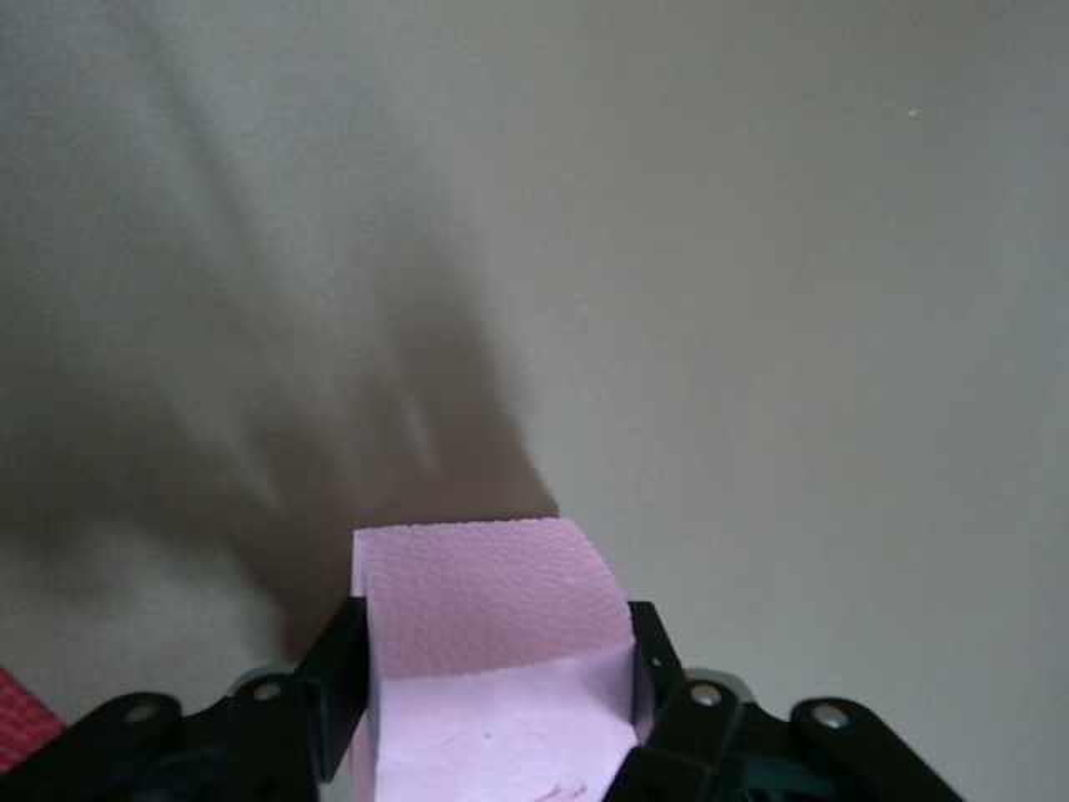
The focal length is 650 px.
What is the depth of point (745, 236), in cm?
18.5
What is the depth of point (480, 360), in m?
0.16
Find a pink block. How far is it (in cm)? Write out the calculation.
Position in the image: (503, 644)
Endpoints: (373, 662), (632, 660)
Apparent span = sqrt((632 - 373)^2 + (662 - 660)^2) = 259 px
Actual span: about 5.2 cm
Depth = focal length * actual span / apparent span = 650 * 5.2 / 259 = 13.1 cm
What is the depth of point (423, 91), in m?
0.14
